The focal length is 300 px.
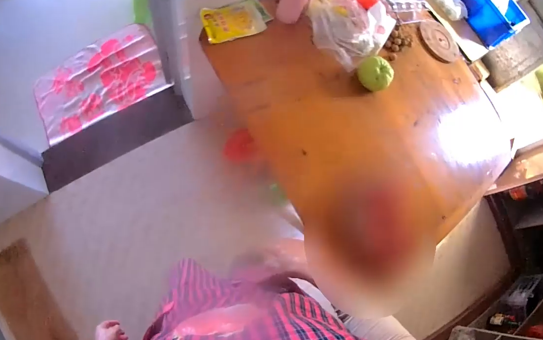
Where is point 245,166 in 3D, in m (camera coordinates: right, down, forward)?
(-0.109, -0.014, 1.296)

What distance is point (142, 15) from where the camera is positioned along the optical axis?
1.406 metres

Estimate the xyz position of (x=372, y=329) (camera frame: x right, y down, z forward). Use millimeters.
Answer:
(153, 242, 396)

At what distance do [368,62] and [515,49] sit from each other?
1.730m

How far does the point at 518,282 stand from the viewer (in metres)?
1.409

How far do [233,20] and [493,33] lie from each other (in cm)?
109.8

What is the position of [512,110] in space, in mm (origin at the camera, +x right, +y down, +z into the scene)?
(1895, -435, 1789)

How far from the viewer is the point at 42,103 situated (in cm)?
126.0

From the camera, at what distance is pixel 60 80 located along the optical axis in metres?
1.269

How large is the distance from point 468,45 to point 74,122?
1832mm

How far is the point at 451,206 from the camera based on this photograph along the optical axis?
2.500 feet

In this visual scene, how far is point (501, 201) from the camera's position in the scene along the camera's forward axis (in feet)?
5.134

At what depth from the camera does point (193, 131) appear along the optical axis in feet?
4.579

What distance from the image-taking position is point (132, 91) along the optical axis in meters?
1.391

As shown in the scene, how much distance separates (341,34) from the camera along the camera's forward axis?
74.5 cm
